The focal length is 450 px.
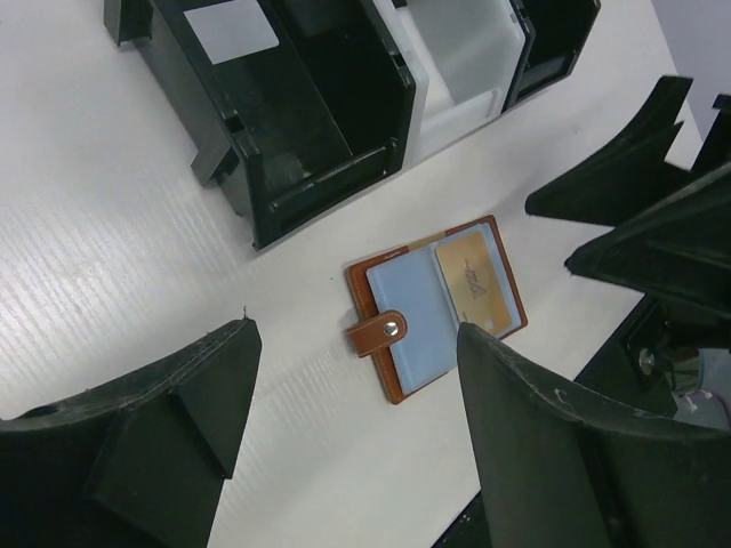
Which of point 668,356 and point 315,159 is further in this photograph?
point 668,356

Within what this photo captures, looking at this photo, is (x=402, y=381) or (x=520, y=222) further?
(x=520, y=222)

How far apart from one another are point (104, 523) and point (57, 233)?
212 millimetres

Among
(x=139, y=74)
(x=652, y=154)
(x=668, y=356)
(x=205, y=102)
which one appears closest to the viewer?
(x=205, y=102)

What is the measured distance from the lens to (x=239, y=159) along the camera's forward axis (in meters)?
0.223

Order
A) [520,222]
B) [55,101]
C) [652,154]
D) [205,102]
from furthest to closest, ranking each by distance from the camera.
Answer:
[520,222] > [652,154] > [55,101] > [205,102]

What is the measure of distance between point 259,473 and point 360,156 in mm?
203

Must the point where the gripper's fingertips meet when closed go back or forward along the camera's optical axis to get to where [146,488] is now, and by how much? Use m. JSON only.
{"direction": "back", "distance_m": 0.074}

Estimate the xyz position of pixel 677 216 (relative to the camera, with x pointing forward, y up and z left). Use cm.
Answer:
(20.2, 2.8, -14.1)

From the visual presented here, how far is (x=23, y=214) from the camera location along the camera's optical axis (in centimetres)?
22.4

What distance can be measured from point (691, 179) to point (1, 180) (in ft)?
1.243

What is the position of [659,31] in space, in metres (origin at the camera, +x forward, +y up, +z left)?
(0.595, 0.332, -0.389)

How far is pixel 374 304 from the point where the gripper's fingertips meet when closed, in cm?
16.7

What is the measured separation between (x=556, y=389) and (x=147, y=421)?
0.076 meters

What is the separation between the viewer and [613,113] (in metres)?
0.515

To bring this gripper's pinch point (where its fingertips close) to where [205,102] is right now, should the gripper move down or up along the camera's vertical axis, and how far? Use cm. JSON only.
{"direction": "up", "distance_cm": 9.9}

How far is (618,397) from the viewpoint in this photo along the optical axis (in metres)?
0.461

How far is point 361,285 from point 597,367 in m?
0.285

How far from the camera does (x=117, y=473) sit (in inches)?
2.63

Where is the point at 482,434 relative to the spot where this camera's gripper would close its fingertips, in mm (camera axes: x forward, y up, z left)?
(-39, -23, -32)

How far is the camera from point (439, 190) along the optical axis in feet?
1.205

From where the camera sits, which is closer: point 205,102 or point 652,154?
point 205,102

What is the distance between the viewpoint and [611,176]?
29.2 cm

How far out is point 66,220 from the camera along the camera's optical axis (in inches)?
9.18

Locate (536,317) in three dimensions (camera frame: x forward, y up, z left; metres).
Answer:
(0.412, -0.037, -0.153)

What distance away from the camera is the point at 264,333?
0.921 feet

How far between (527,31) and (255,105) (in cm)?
20.3
